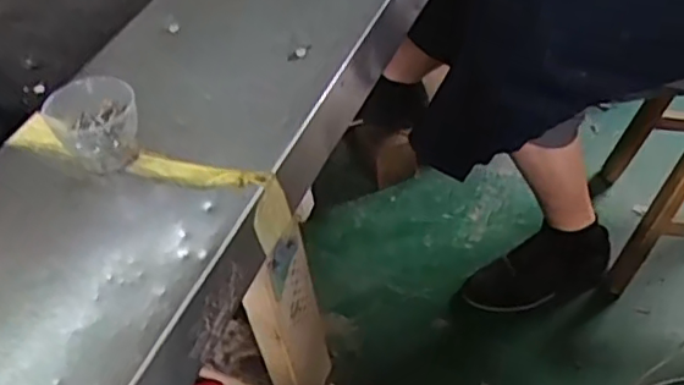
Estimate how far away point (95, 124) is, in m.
0.508
